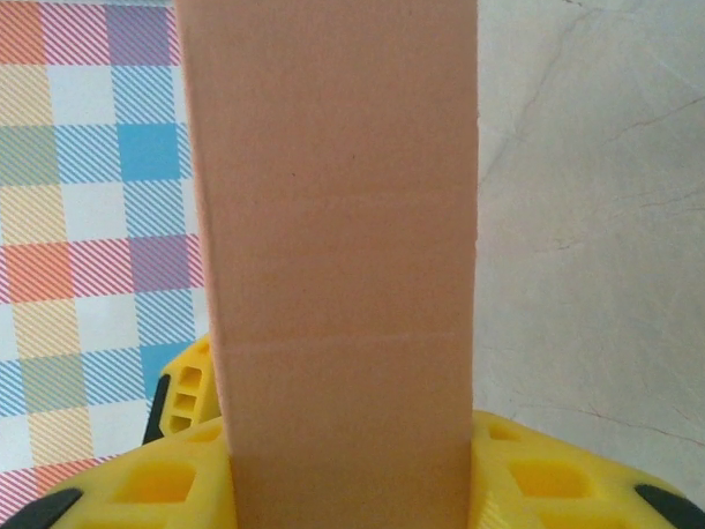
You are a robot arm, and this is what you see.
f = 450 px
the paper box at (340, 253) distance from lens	3 in
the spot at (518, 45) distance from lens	10 in
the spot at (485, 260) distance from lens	12 in
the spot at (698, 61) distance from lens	6 in
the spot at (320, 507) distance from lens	3 in
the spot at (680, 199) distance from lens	6 in
